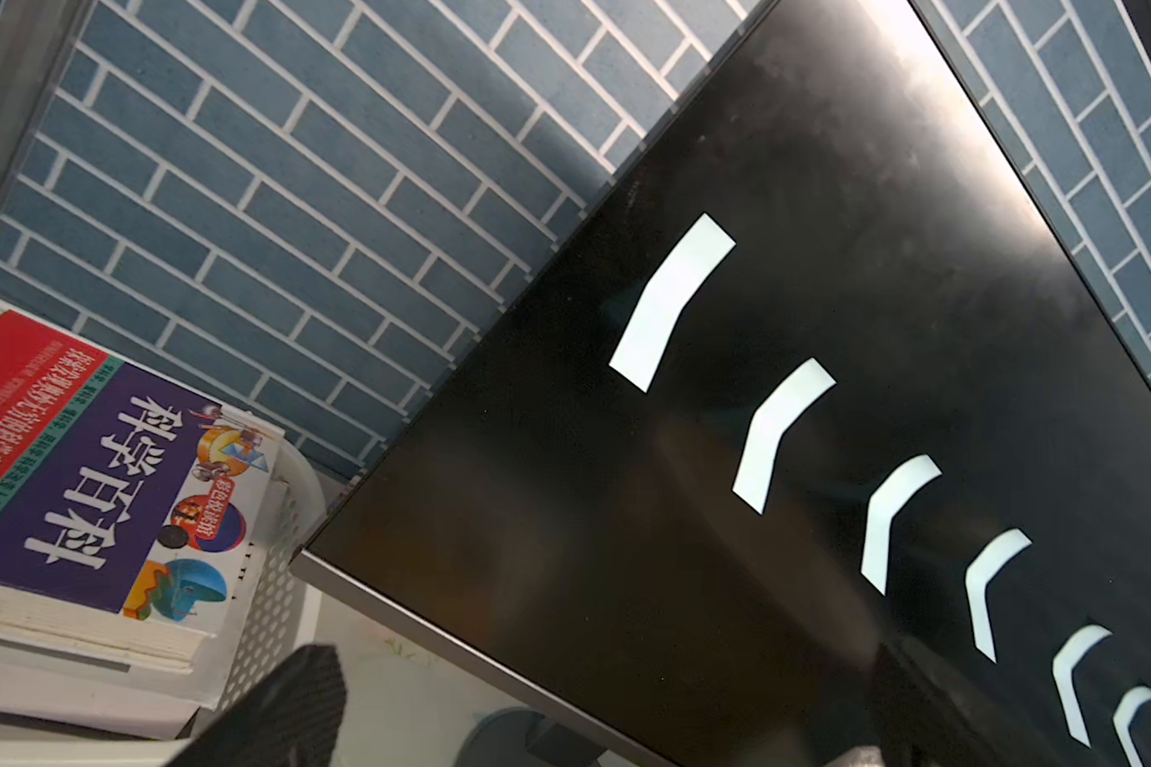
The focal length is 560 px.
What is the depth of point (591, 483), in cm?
28.6
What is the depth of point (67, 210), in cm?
48.8
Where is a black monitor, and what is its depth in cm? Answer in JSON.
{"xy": [799, 475], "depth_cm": 29.4}
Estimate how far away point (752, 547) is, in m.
0.310
